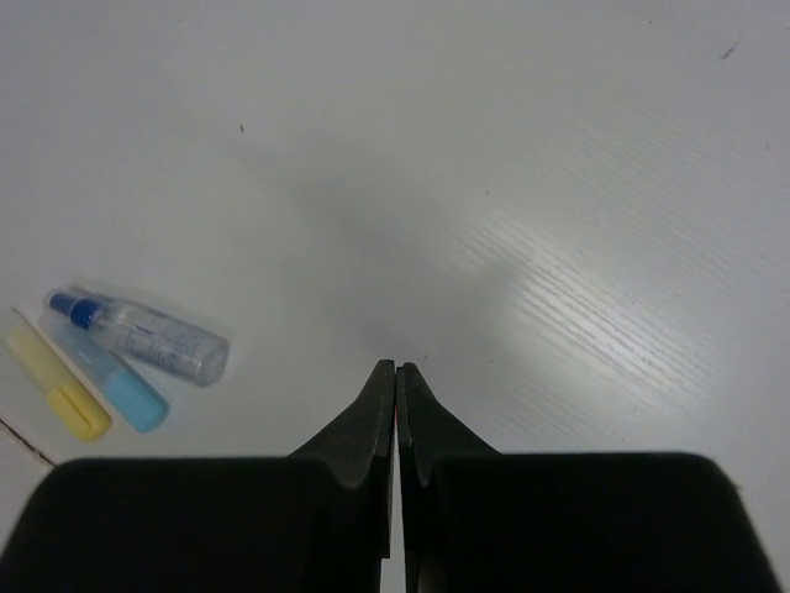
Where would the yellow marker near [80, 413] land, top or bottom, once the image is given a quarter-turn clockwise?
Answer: Top.
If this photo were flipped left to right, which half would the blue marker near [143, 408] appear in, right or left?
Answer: Right.
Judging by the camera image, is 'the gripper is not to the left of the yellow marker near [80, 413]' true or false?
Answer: True.
